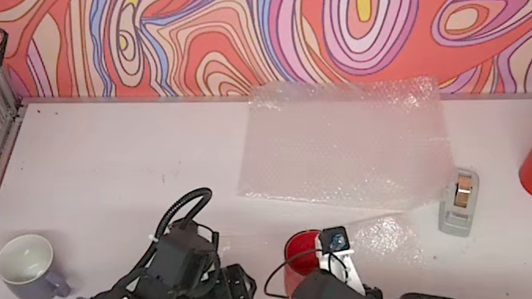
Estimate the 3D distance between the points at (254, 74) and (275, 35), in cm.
10.7
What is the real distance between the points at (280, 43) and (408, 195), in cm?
39.4
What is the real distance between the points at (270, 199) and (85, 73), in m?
0.487
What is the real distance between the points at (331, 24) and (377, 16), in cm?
9.1
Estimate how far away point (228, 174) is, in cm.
110.3
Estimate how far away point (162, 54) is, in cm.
117.5
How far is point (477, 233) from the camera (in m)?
1.027
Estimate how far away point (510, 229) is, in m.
1.023
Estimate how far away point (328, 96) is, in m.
1.226
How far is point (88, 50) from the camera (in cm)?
117.2
